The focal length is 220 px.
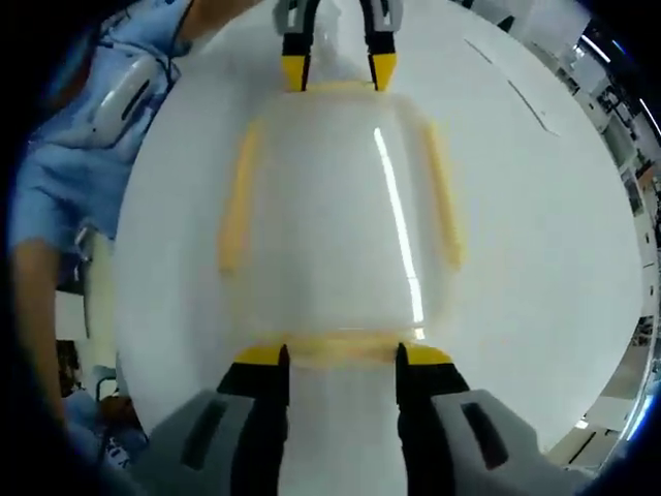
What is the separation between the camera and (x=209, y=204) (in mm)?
140

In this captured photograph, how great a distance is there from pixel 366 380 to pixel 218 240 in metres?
0.134

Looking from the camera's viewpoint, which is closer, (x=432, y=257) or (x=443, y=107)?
(x=432, y=257)

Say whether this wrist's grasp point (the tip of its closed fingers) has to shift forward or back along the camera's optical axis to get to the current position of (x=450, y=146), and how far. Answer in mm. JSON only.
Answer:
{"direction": "forward", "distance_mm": 26}

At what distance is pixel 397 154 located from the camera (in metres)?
0.150

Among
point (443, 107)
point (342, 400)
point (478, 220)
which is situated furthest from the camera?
point (443, 107)

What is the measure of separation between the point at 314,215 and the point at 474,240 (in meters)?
0.113

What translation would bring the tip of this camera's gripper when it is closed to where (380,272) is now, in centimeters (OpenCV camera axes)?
(1.1, -4.2, 0.2)

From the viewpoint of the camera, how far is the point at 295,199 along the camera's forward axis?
140 mm

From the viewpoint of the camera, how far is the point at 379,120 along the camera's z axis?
0.159 meters

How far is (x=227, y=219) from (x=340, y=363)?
12.1 cm

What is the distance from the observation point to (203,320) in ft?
0.397

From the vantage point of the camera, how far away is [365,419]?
0.108m

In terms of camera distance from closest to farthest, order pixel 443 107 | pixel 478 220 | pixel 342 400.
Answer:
pixel 342 400
pixel 478 220
pixel 443 107

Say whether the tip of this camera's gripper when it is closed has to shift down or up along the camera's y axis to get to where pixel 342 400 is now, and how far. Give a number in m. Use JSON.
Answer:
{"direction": "down", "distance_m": 0.037}

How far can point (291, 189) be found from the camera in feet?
0.466

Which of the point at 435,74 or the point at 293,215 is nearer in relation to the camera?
the point at 293,215

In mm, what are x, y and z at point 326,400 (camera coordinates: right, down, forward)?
(-10, 93, 111)

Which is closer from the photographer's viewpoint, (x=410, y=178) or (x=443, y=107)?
(x=410, y=178)

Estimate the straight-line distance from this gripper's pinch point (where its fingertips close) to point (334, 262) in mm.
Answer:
51

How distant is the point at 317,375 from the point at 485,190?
0.184 meters

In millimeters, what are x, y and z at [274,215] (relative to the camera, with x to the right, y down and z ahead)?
(-46, -23, 138)

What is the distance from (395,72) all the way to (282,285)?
0.249m

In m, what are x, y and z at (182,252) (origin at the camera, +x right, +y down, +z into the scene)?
(-0.122, 0.002, 0.132)

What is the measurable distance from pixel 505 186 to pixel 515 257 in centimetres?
6.5

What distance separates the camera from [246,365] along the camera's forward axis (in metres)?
0.076

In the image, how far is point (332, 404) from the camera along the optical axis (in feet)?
0.362
